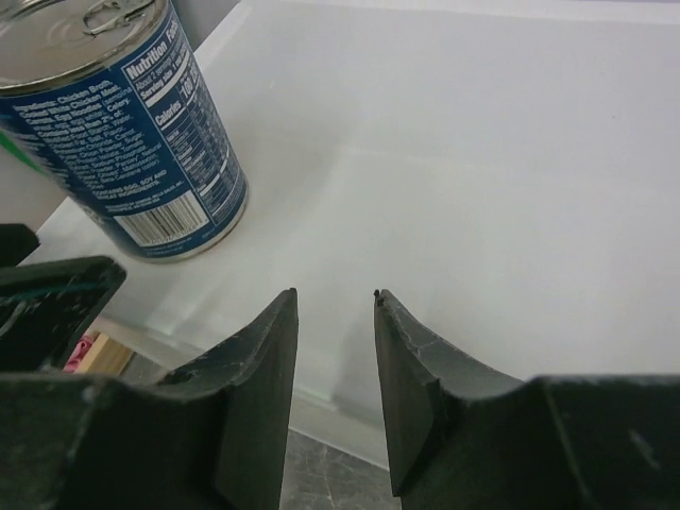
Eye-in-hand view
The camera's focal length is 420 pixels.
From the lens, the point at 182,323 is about 20 cm away.
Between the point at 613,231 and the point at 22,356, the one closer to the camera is the point at 22,356.
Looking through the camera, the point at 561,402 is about 3 cm away.
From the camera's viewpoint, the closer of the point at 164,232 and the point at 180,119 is the point at 180,119.
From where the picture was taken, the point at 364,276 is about 20 cm away.
